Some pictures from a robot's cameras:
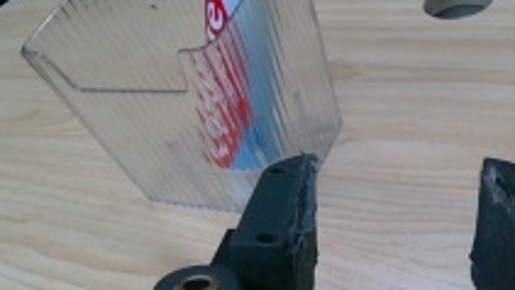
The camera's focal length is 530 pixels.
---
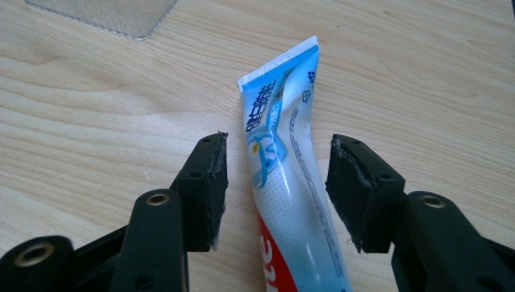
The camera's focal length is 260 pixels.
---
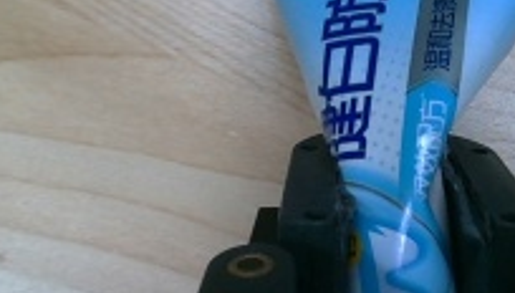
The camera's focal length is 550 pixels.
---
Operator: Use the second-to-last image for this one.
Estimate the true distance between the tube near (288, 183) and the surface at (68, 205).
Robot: 11.5 cm
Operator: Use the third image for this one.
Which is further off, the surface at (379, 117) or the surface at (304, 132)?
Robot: The surface at (304, 132)
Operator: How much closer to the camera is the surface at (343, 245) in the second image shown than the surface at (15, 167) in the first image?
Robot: 26.2 cm
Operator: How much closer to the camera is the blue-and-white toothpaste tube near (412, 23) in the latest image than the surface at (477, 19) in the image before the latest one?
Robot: 15.9 cm
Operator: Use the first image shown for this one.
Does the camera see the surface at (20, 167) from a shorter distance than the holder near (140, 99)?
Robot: No
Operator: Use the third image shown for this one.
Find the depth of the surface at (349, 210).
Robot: 8.2 cm
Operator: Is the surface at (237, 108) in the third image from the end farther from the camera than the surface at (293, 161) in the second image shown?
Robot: Yes
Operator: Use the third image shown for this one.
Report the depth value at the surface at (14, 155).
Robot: 12.9 cm
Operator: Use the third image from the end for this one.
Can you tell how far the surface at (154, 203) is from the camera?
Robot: 32.0 cm
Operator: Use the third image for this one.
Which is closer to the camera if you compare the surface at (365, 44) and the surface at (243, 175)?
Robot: The surface at (365, 44)
